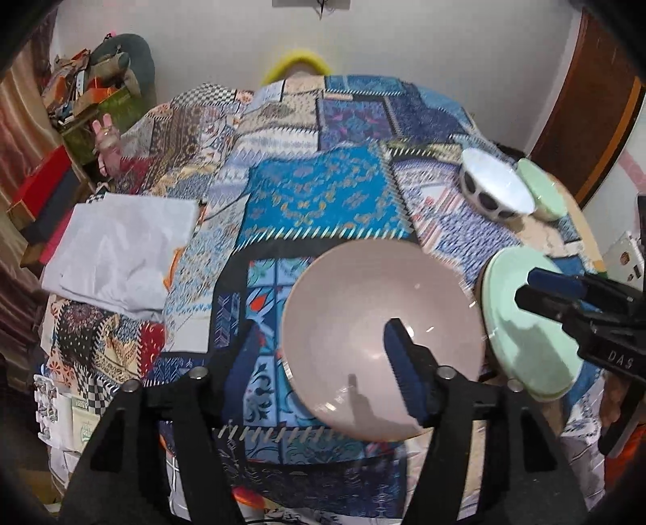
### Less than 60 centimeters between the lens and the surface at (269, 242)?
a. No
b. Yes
b

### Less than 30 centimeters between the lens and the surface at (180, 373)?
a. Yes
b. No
a

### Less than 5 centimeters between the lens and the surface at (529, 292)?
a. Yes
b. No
b

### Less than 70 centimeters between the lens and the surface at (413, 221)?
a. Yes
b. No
a

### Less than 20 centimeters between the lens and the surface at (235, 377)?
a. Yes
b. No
a

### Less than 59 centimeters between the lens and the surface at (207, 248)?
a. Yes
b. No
a

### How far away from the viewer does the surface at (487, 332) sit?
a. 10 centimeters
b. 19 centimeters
b

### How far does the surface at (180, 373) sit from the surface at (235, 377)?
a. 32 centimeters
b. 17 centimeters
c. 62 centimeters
b

